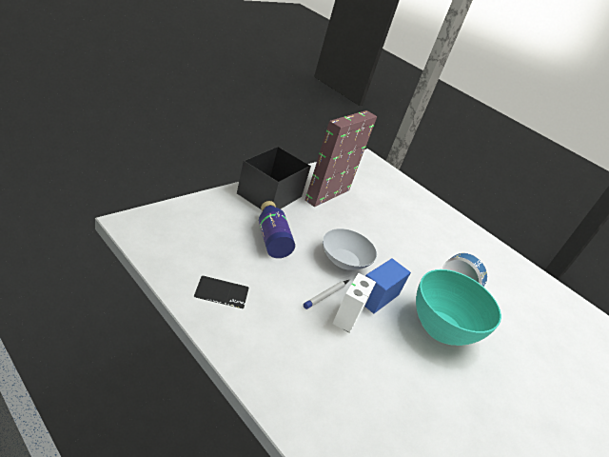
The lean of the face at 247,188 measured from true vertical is 0 deg.
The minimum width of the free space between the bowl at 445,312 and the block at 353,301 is 81 mm.
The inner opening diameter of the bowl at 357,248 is 111 mm.
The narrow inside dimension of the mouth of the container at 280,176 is 93 mm.
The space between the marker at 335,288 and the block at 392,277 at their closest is 30 mm.
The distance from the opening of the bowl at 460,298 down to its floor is 76 mm.
